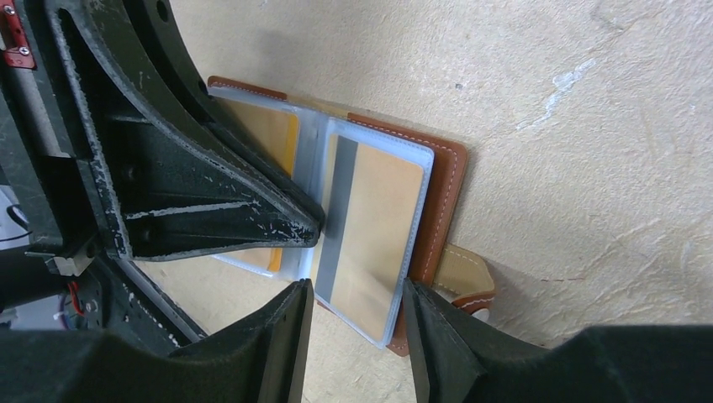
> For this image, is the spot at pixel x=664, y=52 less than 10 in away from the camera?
yes
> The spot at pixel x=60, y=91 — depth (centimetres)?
Roughly 11.1 cm from the viewpoint.
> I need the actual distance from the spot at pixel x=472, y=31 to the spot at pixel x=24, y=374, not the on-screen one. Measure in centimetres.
The distance is about 14.5 cm.
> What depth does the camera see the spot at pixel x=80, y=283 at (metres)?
Maybe 0.394 m.
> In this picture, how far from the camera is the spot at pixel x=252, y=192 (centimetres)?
It's about 15.6 cm away.
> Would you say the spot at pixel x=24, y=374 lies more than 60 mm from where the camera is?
no
